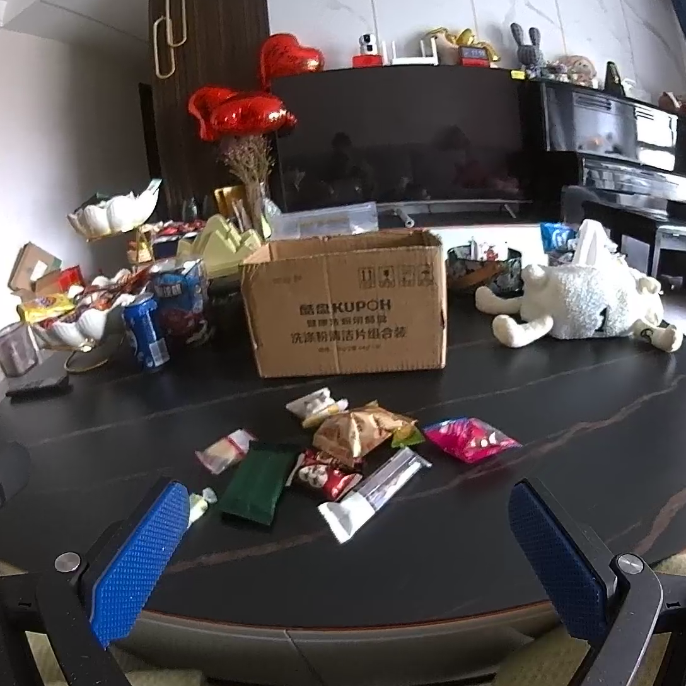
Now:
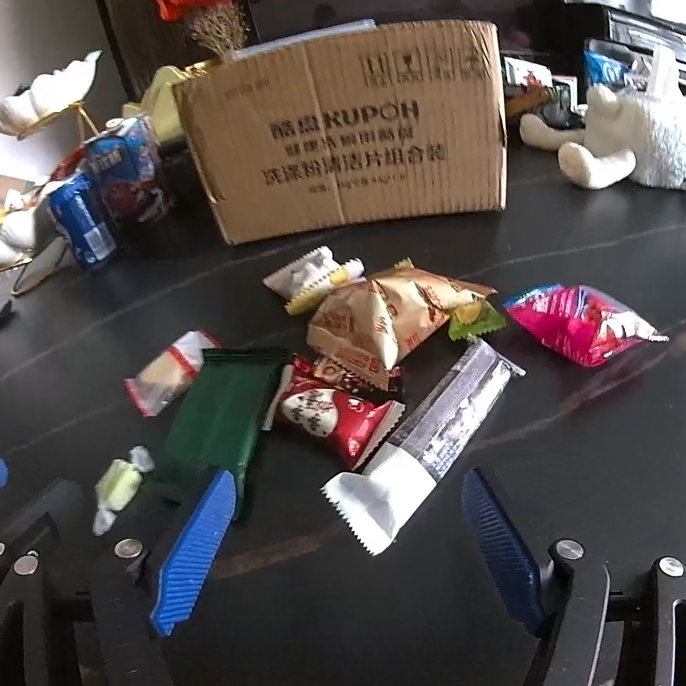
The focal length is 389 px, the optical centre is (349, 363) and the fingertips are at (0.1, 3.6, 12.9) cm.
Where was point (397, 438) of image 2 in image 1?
[356, 489]
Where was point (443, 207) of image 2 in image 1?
[403, 366]
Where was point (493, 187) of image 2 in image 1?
[436, 354]
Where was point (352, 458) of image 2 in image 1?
[333, 497]
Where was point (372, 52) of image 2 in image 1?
[365, 266]
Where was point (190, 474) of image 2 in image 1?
[243, 504]
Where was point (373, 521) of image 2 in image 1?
[341, 526]
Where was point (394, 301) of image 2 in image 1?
[361, 424]
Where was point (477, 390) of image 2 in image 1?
[400, 470]
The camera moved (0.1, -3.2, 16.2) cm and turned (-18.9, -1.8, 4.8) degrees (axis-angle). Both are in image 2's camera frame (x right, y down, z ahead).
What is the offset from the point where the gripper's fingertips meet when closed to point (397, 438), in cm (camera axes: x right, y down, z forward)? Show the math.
Same point in image 1: (356, 489)
Lens distortion: too large to triangulate
Depth by eye ~ 15.0 cm
Right of the camera = (x - centre x) * depth / focal length = (397 - 349) * 15.0 / 389 = 1.9 cm
Down from the camera = (y - centre y) * depth / focal length = (438 - 363) * 15.0 / 389 = 2.9 cm
Offset = (right, down, depth) - fingertips = (1.9, 2.9, 15.0) - (0.1, 3.6, 12.9) = (1.8, -0.7, 2.1) cm
Between the fingers? no
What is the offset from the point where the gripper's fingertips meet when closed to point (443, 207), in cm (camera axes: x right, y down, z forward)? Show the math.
Same point in image 1: (403, 366)
Lens distortion: too large to triangulate
Depth by eye ~ 27.8 cm
Right of the camera ~ 7.3 cm
Down from the camera ~ -12.1 cm
Offset = (right, down, depth) - fingertips = (7.3, -12.1, 27.8) - (0.1, 3.6, 12.9) = (7.2, -15.7, 14.9) cm
Between the fingers? no
